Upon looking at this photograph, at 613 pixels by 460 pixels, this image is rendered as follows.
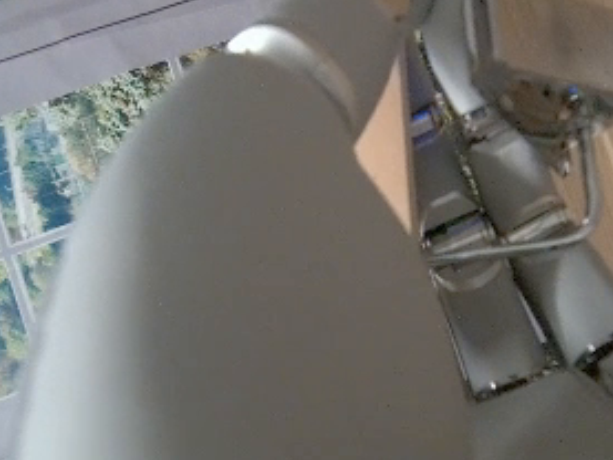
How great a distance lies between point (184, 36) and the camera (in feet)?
1.703

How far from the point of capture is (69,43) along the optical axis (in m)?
0.515

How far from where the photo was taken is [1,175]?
492 mm

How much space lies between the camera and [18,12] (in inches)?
20.39

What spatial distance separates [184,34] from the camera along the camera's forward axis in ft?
1.704

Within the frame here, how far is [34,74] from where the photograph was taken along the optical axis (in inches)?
20.04
